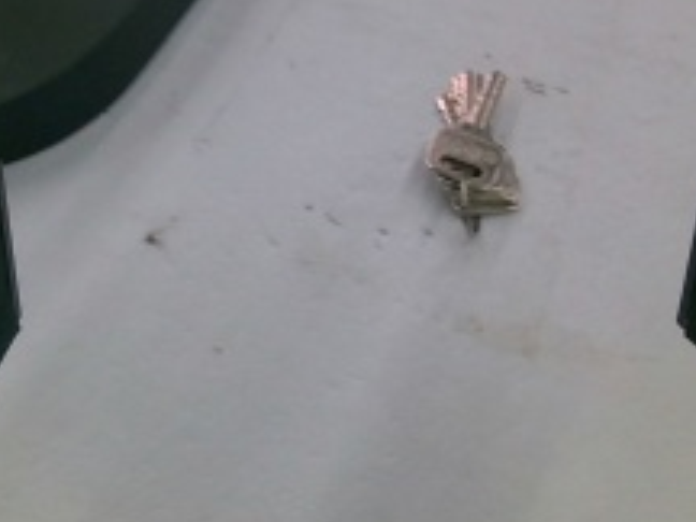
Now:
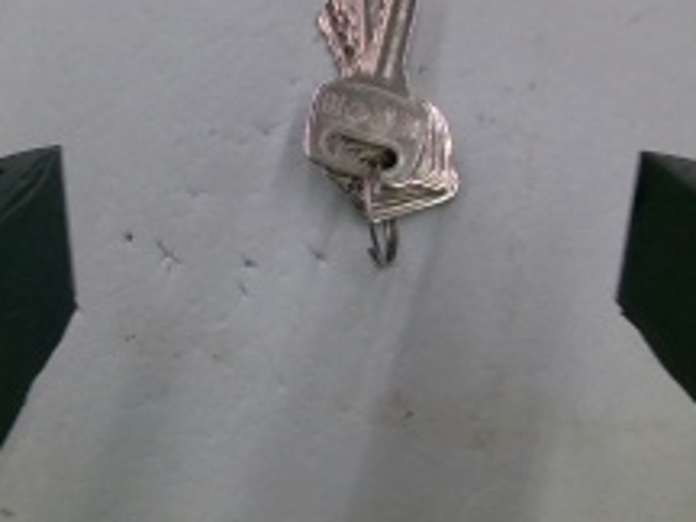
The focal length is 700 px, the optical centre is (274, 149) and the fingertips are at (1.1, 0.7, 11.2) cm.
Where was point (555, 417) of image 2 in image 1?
[579, 344]
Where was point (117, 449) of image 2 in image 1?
[290, 324]
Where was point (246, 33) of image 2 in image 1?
[392, 105]
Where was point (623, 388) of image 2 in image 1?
[629, 332]
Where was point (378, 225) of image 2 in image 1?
[468, 218]
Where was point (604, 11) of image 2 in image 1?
[625, 116]
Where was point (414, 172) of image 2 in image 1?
[493, 183]
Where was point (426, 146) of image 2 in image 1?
[502, 171]
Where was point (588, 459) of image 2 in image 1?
[600, 372]
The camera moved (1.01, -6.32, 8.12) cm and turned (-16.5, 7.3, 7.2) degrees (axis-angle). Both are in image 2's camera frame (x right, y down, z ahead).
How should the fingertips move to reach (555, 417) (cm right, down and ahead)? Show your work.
In image 1: (579, 344)
Lens distortion: small
With the camera's turn undone = (579, 344) rotated by (16.5, -7.3, -7.2) degrees = (479, 103)
Disparity in y = 103 - 417 = -314 px
Pixels from centre = 103 - 149 = -46 px
Depth = (focal length * move down - pixels from centre * move ahead) / disparity = (700 * (-6.32) - (-46) * 8.12) / (-314) = (-4424 - (-373.52)) / (-314) = -4050.48 / (-314) = 12.9 cm
Right of the camera = (x - centre x) * depth / focal length = (555 - 274) * 12.9 / 700 = 5.2 cm
Down from the camera = (y - centre y) * depth / focal length = (417 - 149) * 12.9 / 700 = 4.9 cm
From the fingertips = (right, down, depth) - fingertips = (5.2, 4.9, 12.9) - (1.1, 0.7, 11.2) = (4.1, 4.2, 1.7) cm
Would closing now pinch that exact spot? no
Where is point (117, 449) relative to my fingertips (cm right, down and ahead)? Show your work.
In image 1: (290, 324)
Lens distortion: small
With the camera's turn undone = (290, 324) rotated by (16.5, -7.3, -7.2) degrees = (210, 122)
Disparity in y = 122 - 449 = -327 px
Pixels from centre = 122 - 149 = -27 px
Depth = (focal length * move down - pixels from centre * move ahead) / disparity = (700 * (-6.32) - (-27) * 8.12) / (-327) = (-4424 - (-219.24)) / (-327) = -4204.76 / (-327) = 12.9 cm
Right of the camera = (x - centre x) * depth / focal length = (117 - 274) * 12.9 / 700 = -2.9 cm
Down from the camera = (y - centre y) * depth / focal length = (449 - 149) * 12.9 / 700 = 5.5 cm
From the fingertips = (right, down, depth) - fingertips = (-2.9, 5.5, 12.9) - (1.1, 0.7, 11.2) = (-4.0, 4.8, 1.7) cm
Would closing now pinch that exact spot? no
